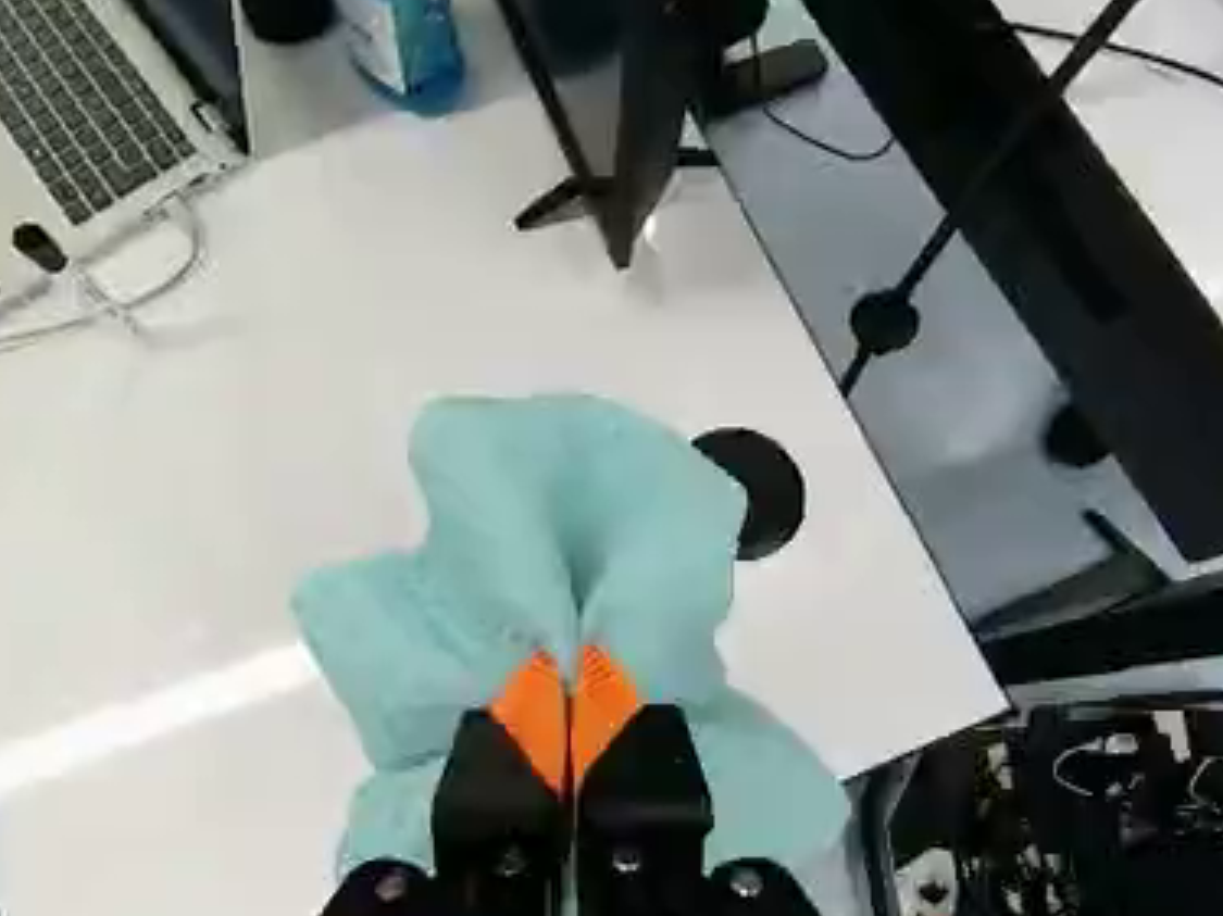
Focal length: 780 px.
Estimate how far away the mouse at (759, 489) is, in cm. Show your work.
Physical span ≈ 8.4 cm
Edge pixels: (735, 428), (782, 546)
Apparent span = √((782 − 735)² + (546 − 428)²) = 127 px
Distance from the camera = focal length × physical span ÷ apparent span = 780 × 8.4 ÷ 127 = 51.6 cm
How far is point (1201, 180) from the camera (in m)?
0.371
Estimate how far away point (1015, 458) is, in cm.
131.7
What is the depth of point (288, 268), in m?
0.553
